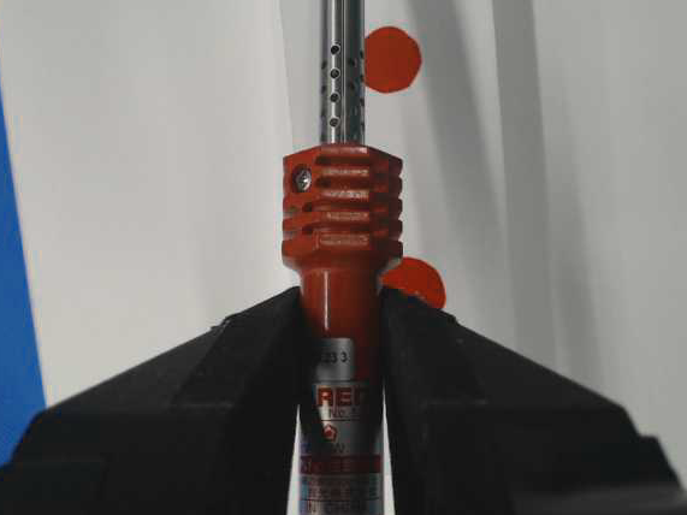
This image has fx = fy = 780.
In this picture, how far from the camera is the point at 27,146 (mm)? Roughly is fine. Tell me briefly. About 236 mm from the camera.
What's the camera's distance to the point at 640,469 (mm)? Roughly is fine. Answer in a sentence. I'd say 71 mm.
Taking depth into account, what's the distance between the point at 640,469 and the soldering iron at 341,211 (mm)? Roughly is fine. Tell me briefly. Approximately 85 mm.
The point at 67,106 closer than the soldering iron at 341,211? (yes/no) no
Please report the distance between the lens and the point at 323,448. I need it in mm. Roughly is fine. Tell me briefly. About 141 mm.
